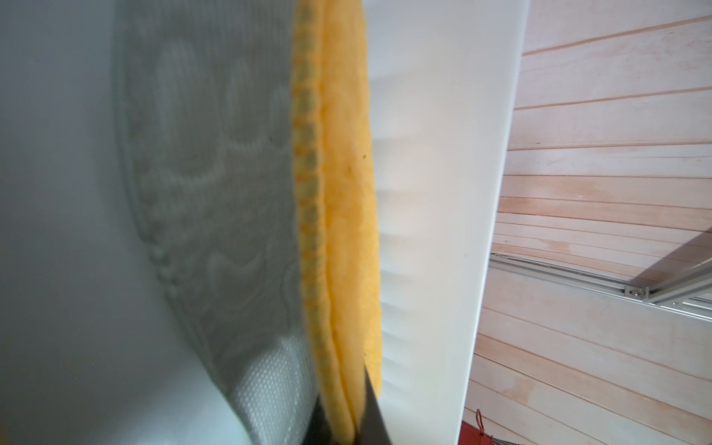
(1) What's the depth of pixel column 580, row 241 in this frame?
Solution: roughly 20.4 inches
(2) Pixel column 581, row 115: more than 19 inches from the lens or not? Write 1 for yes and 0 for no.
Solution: 0
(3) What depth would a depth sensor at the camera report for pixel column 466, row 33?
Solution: roughly 3.3 inches
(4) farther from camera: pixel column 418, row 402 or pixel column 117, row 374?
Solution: pixel column 418, row 402
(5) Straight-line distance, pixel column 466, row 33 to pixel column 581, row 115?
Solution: roughly 12.0 inches
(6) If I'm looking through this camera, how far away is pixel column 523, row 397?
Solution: roughly 24.9 inches
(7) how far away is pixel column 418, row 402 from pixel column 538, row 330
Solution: roughly 26.9 inches
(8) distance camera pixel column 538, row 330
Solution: roughly 25.9 inches
